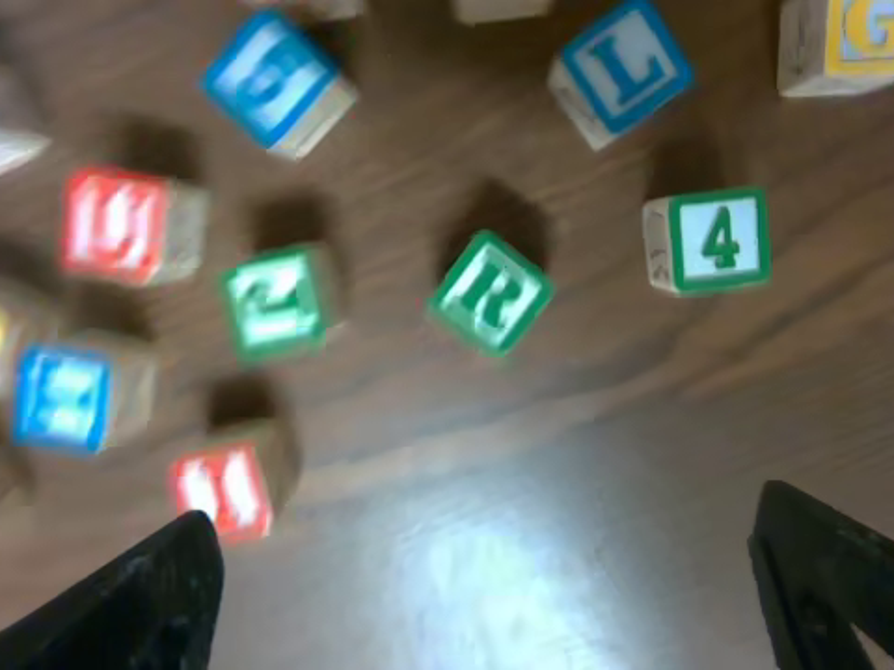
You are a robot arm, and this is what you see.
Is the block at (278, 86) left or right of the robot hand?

Left.

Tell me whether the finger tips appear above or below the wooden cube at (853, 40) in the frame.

Below.

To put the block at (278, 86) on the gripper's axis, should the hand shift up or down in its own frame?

Up.

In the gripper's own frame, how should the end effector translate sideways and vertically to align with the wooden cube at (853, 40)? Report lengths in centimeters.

Right by 11.1cm, up by 7.6cm.

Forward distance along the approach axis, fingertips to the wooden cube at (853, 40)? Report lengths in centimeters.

12.2cm.

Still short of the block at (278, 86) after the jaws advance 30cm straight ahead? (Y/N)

N.

